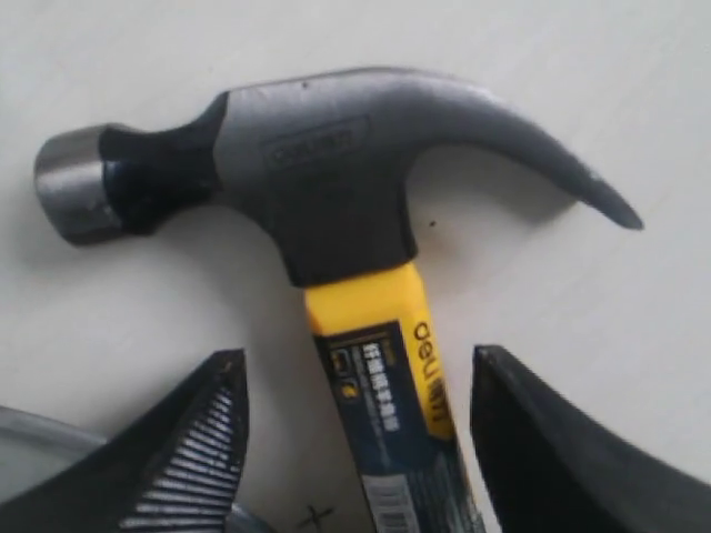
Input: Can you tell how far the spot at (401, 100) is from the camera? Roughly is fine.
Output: Approx. 9 centimeters
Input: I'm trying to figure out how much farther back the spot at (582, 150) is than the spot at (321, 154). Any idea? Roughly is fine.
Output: Approx. 2 centimeters
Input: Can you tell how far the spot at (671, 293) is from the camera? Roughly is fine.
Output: Approx. 12 centimeters
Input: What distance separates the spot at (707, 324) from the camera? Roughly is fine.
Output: Approx. 13 centimeters
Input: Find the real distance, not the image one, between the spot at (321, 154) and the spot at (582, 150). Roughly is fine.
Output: Approx. 6 centimeters
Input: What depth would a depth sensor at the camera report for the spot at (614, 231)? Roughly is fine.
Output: Approx. 12 centimeters
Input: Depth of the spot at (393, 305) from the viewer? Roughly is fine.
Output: Approx. 10 centimeters
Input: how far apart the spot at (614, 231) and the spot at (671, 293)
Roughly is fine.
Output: Approx. 2 centimeters
